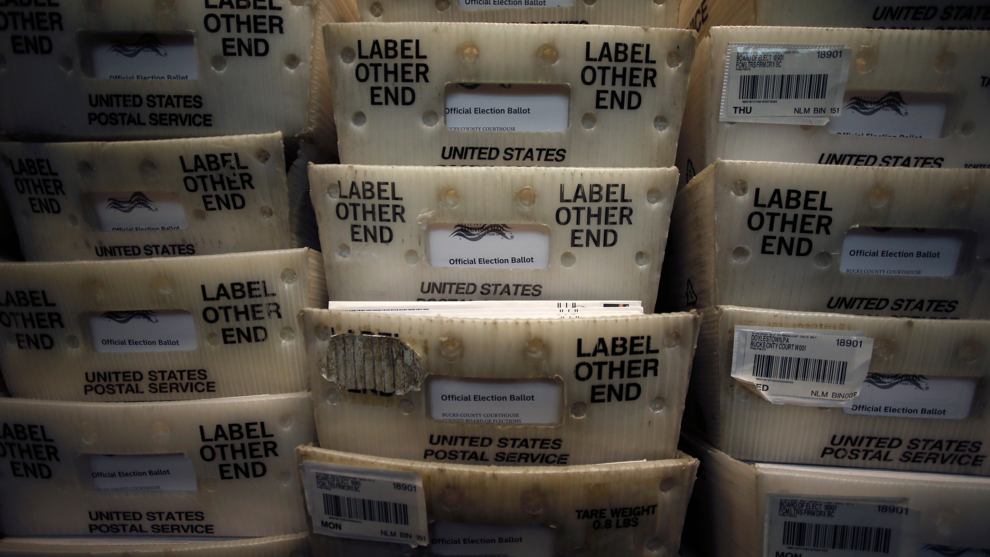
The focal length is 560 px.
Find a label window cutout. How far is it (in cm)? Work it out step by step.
Position in the image: (495, 400)
Opposite edges: (427, 397), (562, 402)
Size in the image = sqrt((562 - 427)^2 + (402 - 397)^2) = 135 px
Physical size: about 8.5 cm
Distance = focal length * physical size / size in the image = 560 * 8.5 / 135 = 35.3 cm
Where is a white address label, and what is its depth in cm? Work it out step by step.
Position in the image: (802, 364)
Opposite edges: (733, 358), (868, 369)
Size in the image = sqrt((868 - 733)^2 + (369 - 358)^2) = 135 px
Physical size: about 8.5 cm
Distance = focal length * physical size / size in the image = 560 * 8.5 / 135 = 35.3 cm
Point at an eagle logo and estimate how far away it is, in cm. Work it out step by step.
Position in the image: (481, 231)
Opposite edges: (451, 233), (511, 229)
Size in the image = sqrt((511 - 451)^2 + (233 - 229)^2) = 60 px
Physical size: about 4.0 cm
Distance = focal length * physical size / size in the image = 560 * 4.0 / 60 = 37.3 cm
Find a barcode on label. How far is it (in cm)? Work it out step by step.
Position in the image: (837, 537)
Opposite edges: (784, 533), (889, 540)
Size in the image = sqrt((889 - 784)^2 + (540 - 533)^2) = 105 px
Physical size: about 6.6 cm
Distance = focal length * physical size / size in the image = 560 * 6.6 / 105 = 35.2 cm
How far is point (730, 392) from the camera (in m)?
0.365
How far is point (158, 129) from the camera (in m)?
0.397
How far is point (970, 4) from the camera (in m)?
0.382
